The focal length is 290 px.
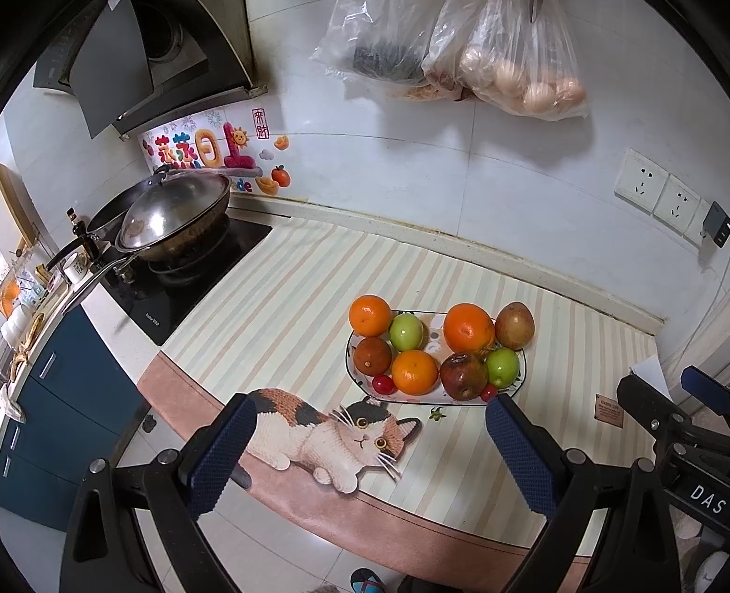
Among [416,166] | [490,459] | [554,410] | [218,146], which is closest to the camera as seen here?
[490,459]

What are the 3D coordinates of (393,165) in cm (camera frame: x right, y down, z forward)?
(5.4, -25.1, 51.0)

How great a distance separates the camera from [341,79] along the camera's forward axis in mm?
410

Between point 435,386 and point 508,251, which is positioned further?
point 508,251

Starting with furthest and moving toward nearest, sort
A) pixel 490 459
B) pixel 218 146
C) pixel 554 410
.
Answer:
pixel 218 146 → pixel 554 410 → pixel 490 459

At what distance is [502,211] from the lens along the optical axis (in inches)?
18.48

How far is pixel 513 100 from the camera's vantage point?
0.868 ft

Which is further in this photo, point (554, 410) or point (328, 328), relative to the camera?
point (328, 328)

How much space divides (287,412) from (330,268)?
30.2 centimetres

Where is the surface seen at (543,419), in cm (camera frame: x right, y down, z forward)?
(26.9, 18.1, 34.3)

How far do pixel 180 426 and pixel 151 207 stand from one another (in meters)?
0.442

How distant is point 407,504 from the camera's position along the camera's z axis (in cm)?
28.9

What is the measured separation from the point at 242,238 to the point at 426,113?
514 mm

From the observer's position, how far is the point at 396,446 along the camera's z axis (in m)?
0.344

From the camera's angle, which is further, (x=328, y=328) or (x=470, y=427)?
(x=328, y=328)

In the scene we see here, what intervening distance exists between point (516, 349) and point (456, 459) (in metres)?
0.179

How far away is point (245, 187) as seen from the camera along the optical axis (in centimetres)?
73.8

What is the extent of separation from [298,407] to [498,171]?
19.50 inches

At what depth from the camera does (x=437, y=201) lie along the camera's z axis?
0.523m

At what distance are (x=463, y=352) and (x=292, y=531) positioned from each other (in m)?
1.002

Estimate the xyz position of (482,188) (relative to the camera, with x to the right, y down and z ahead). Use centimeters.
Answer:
(20.7, -19.5, 45.7)

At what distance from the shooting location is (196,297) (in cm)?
54.6

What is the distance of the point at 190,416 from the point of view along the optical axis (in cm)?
37.4
